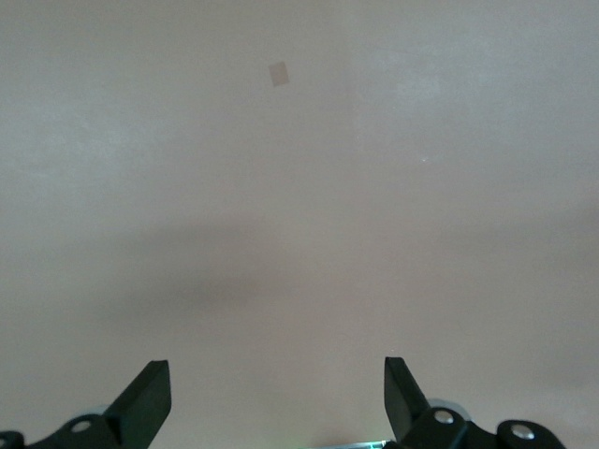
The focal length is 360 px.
### How far off is the spot at <78, 124> from the spot at <70, 205> (inches)?
The vector from the spot at <70, 205> to the spot at <78, 124> has a length of 4.9 in.

### How much farther into the scene does the spot at <387, 349> lie than the spot at <268, 96> (inches)?
The additional distance from the camera to the spot at <387, 349>, beyond the spot at <268, 96>, is 3.8 in.

### dist the spot at <187, 166> to the spot at <77, 156> (inches)?
The 3D distance between the spot at <187, 166> and the spot at <77, 156> comes to 6.6 in.

### What distance separates the spot at <70, 205> from the camera (inches)?
The distance between the camera and the spot at <70, 205> comes out to 21.9 in.

### i need the depth for the spot at <78, 124>
Use inches.
The camera depth at the spot at <78, 124> is 20.8 in.

### Is the gap between the camera and the spot at <545, 162> smaller than 50 in?
Yes

### What distance is the spot at <187, 166> from the camera at (inches)?
By my estimate, the spot at <187, 166> is 21.3 in from the camera.

